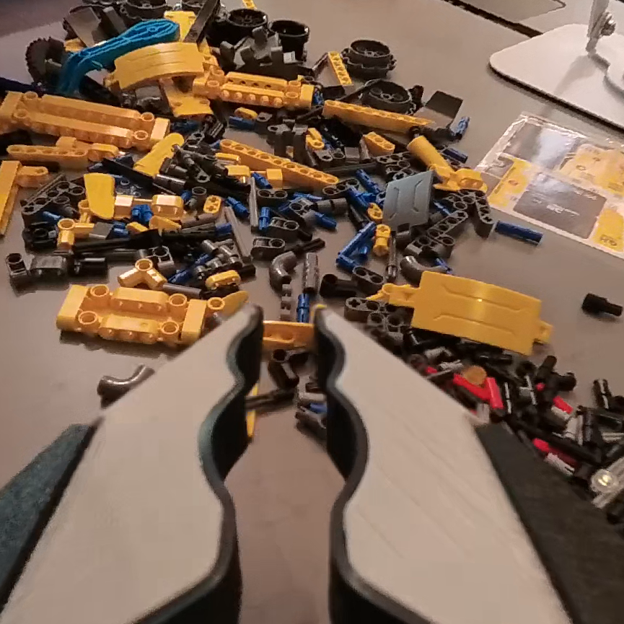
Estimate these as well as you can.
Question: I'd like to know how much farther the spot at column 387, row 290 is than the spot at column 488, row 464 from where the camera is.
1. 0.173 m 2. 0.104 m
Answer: 1

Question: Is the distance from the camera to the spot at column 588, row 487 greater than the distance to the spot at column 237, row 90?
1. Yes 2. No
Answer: 2

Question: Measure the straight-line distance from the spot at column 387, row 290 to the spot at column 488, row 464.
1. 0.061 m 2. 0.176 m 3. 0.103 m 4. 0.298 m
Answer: 2

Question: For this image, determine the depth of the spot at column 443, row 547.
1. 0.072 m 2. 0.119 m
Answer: 1

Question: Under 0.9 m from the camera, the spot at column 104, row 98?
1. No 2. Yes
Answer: 2

